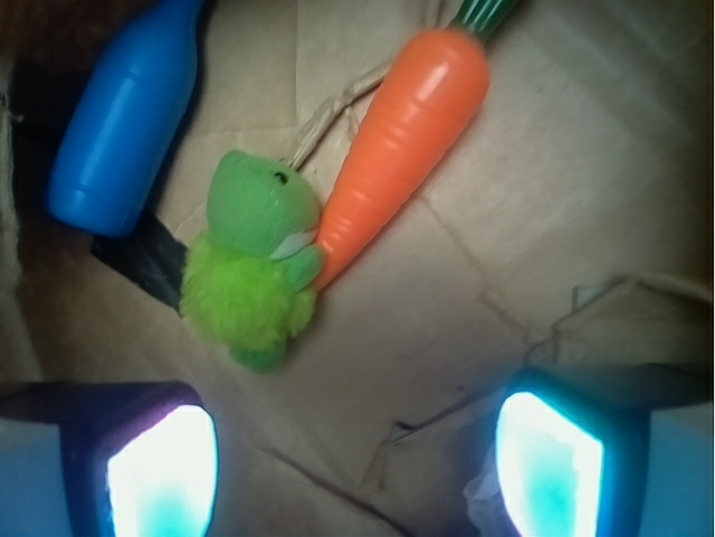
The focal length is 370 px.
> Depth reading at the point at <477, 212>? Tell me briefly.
Depth: 124 millimeters.
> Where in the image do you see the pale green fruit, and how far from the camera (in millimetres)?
The camera can't see the pale green fruit from here.
